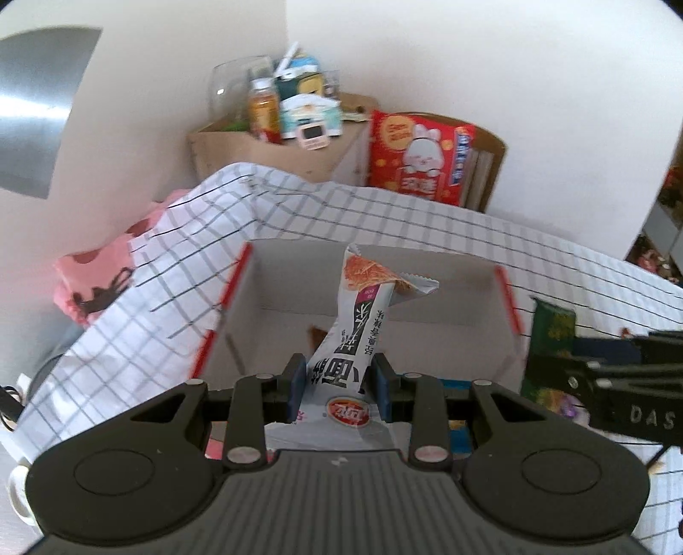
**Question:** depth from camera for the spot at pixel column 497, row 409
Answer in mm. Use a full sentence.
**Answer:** From where the picture was taken, the spot at pixel column 497, row 409 is about 73 mm away.

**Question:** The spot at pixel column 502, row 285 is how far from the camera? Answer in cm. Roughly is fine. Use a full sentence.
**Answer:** The estimated depth of the spot at pixel column 502, row 285 from the camera is 30 cm.

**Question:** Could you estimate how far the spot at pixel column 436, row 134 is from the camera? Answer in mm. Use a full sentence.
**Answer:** The camera is separated from the spot at pixel column 436, row 134 by 933 mm.

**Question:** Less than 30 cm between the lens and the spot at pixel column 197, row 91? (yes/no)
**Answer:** No

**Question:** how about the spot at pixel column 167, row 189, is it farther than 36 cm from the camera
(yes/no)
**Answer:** Yes

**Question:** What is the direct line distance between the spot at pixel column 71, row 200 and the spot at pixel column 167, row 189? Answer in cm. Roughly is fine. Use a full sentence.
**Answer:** The straight-line distance between the spot at pixel column 71, row 200 and the spot at pixel column 167, row 189 is 26 cm.

